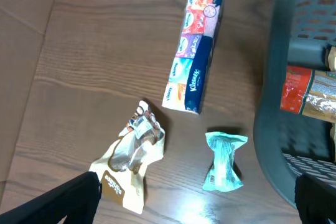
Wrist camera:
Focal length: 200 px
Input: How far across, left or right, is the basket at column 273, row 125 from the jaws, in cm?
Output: It's 6.2 centimetres to the right.
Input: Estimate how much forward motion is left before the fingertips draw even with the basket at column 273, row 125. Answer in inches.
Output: Roughly 2.8 inches ahead of the tips.
